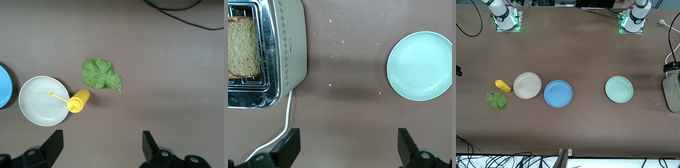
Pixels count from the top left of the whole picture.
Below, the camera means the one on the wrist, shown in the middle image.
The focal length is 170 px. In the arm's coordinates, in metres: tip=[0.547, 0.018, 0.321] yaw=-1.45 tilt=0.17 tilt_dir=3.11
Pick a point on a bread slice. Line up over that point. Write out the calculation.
Bread slice: pixel (239, 47)
Where the gripper would land: (359, 60)
Gap right in the image ≈ -0.197 m
Gap up in the image ≈ 0.069 m
Image right, in the arm's axes = (cos(yaw), sin(yaw)) = (cos(-1.45), sin(-1.45)) = (0.121, -0.993)
Image up, in the arm's axes = (-sin(yaw), cos(yaw)) = (0.993, 0.121)
Move = gap right · image right + gap up · image up = -0.197 · (0.121, -0.993) + 0.069 · (0.993, 0.121) = (0.045, 0.204) m
Goal = tip + move = (0.547, 0.018) + (0.045, 0.204) = (0.592, 0.222) m
Length of the move = √(0.045² + 0.204²) = 0.209 m
Lined up before moving (within 0.02 m)? 0.209 ≥ 0.02, so no
